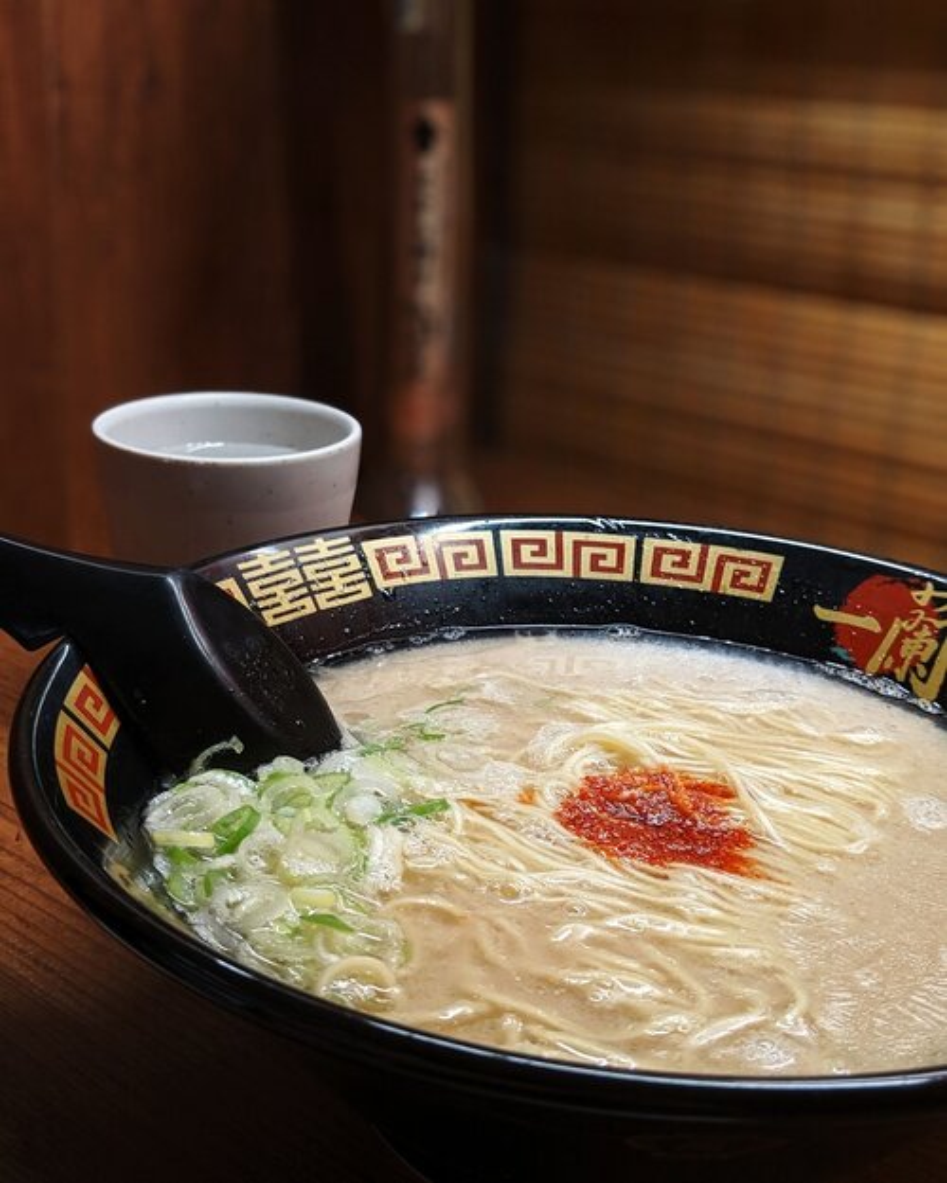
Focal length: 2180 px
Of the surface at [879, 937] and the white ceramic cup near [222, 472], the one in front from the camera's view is the surface at [879, 937].
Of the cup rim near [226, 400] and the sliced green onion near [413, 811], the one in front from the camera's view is the sliced green onion.
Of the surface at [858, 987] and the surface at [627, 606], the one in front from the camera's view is the surface at [858, 987].
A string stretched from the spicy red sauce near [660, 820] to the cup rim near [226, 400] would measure 21.6 centimetres.
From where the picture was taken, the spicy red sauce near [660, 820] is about 48.5 centimetres away.
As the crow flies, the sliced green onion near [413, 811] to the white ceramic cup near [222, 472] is 13.0 centimetres.
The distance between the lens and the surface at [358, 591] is 54.2 centimetres.
